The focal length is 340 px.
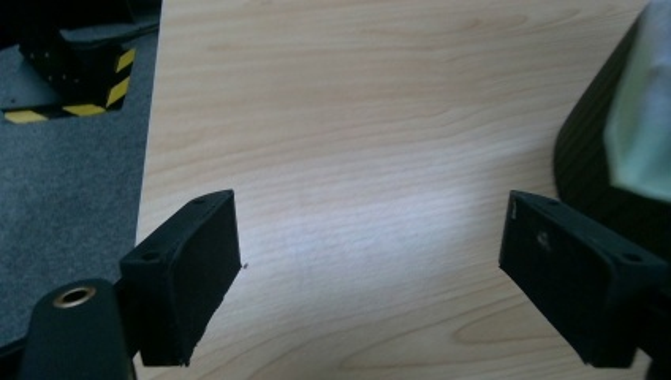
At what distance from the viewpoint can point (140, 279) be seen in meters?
0.062

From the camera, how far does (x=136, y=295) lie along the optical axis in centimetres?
6.3
